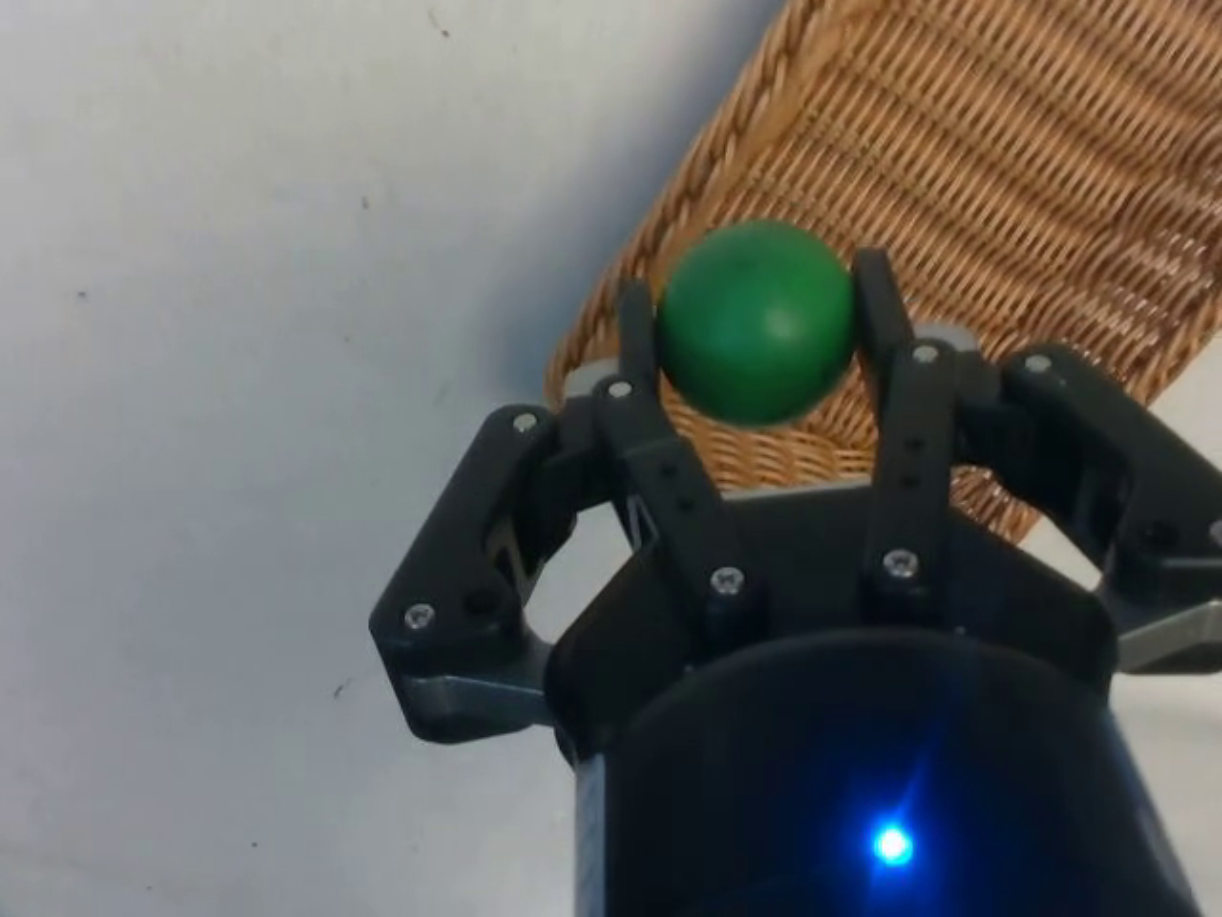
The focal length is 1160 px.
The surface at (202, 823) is 0 mm above the table.
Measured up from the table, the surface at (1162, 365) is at 58 mm.
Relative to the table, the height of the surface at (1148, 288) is 32 mm.
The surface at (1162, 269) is 30 mm above the table.
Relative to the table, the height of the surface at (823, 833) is 344 mm.
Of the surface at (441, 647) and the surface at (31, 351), the surface at (31, 351) is lower.
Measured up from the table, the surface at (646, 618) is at 304 mm.
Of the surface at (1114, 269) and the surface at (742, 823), the surface at (742, 823) is higher.
